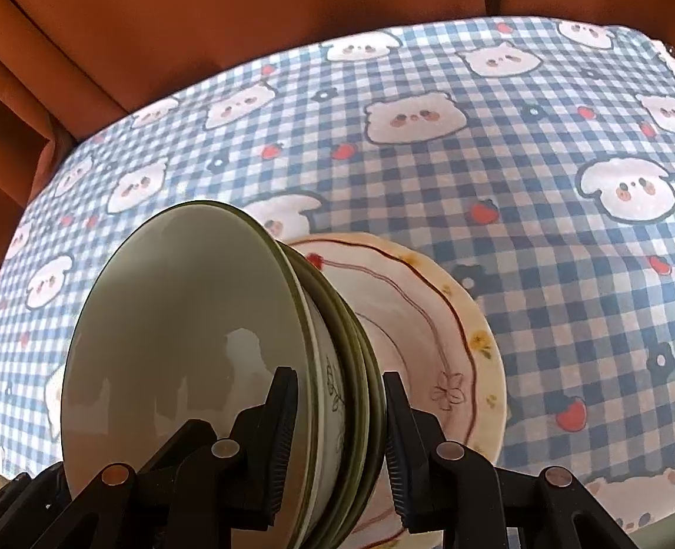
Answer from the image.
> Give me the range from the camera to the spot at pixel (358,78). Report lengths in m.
0.384 meters
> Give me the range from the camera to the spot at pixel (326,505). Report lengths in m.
0.080 meters
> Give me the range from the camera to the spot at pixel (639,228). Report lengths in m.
0.217 meters
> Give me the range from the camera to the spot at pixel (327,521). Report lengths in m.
0.079 meters
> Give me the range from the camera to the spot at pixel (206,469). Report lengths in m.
0.065 meters
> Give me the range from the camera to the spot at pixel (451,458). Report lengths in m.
0.070 meters
